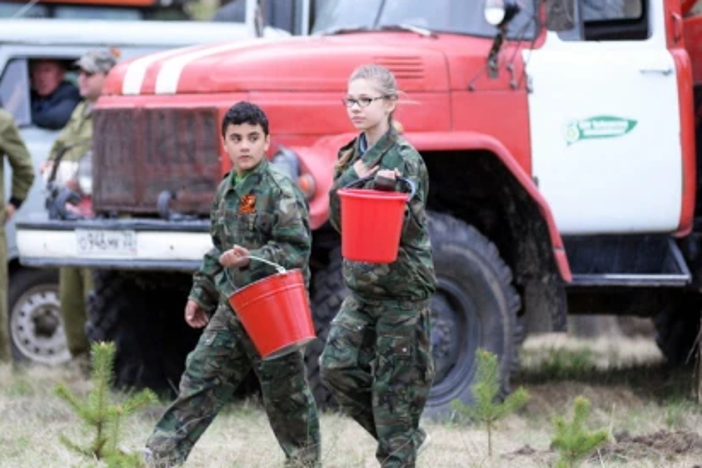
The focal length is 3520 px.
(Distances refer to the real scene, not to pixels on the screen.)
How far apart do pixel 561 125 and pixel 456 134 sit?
0.91 m

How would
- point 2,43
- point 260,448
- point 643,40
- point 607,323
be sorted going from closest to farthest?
point 260,448, point 643,40, point 2,43, point 607,323

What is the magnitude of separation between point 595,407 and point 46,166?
3.55 metres

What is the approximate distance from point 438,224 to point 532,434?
124 centimetres

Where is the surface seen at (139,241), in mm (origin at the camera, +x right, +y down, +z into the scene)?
(-1006, 37, 16709)

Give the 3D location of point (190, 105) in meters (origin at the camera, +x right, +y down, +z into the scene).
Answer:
(-0.77, -0.62, 16.93)

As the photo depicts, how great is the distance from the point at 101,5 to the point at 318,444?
49.1ft

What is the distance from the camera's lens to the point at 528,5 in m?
17.7

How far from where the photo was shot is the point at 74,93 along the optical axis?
22.4 metres

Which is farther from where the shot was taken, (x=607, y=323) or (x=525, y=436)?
(x=607, y=323)

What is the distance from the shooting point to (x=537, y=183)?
57.7ft

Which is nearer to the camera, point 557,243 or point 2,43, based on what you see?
point 557,243

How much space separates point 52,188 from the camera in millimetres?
18921

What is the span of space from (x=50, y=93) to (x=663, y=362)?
430 centimetres

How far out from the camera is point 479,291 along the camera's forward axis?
1721cm

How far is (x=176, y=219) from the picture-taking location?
16.9 metres

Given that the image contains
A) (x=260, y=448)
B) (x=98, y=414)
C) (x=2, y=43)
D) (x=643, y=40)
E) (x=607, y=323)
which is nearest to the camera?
(x=98, y=414)

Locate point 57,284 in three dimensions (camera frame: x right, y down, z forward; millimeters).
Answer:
(-1821, 312, 21796)

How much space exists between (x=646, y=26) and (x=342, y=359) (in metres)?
5.88

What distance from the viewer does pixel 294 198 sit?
13076mm

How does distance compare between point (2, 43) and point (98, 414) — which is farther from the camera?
point (2, 43)

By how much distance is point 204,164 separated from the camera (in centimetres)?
1693

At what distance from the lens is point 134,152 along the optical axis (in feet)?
57.3
